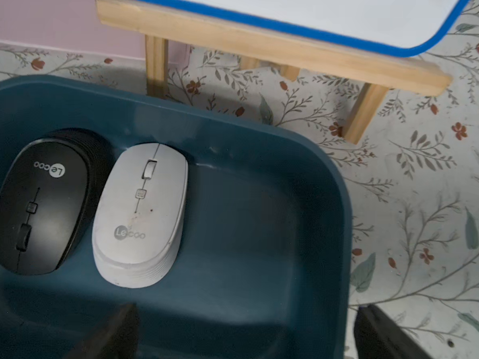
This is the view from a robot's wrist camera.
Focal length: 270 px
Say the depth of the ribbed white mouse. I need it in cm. 18.6
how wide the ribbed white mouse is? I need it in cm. 5.8
